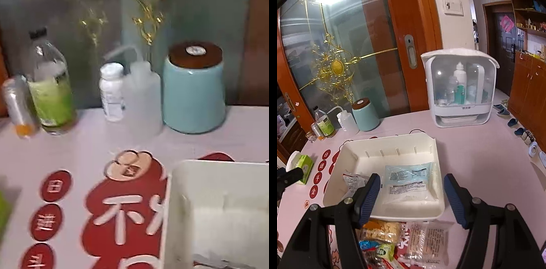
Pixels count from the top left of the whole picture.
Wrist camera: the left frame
[request] For my depth test, please say which of point (195, 164) and point (141, 162) is the farther object.
[reply] point (141, 162)
[request] how far between point (265, 0) and point (245, 19)
Give it in centimetres.
[reply] approximately 5.2cm
[request] Distance from camera: which is greater, point (245, 19) or point (111, 192)?
[reply] point (245, 19)
[request] Is point (63, 1) at less than 100cm from the camera? Return a boolean.
[reply] true
[request] Tell me how far into the scene point (265, 0) sits, measured from the camera. Give it in centimetres.
[reply] approximately 49.4cm
[request] the camera and point (193, 89) less than 74cm apart? Return a boolean.
[reply] true
